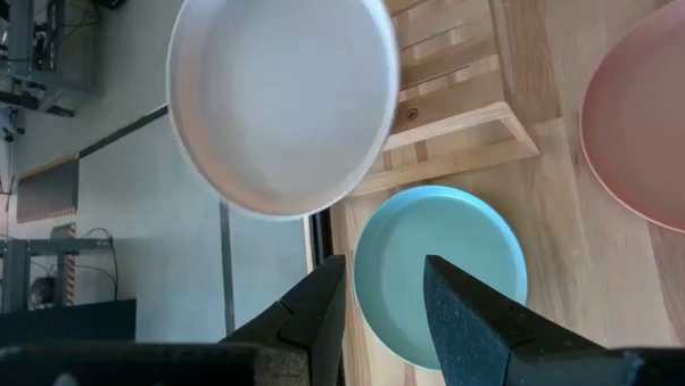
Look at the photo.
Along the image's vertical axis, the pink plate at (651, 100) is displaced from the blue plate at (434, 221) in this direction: up.
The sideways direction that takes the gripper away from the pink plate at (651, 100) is left.
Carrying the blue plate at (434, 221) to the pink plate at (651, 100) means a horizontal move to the right in the frame.
